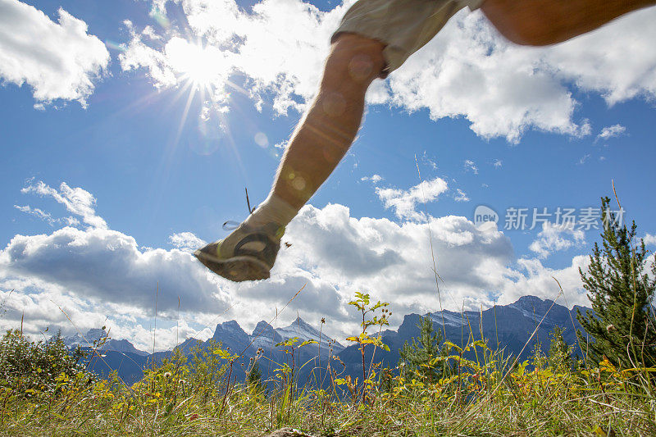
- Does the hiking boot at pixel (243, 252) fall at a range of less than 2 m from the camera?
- Yes
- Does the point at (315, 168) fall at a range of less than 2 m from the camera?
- Yes
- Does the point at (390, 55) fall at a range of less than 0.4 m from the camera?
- No
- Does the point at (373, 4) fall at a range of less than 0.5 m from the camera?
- No
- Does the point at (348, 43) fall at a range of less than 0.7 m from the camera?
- No
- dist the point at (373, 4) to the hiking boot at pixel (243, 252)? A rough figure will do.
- Around 65 cm, point to point.
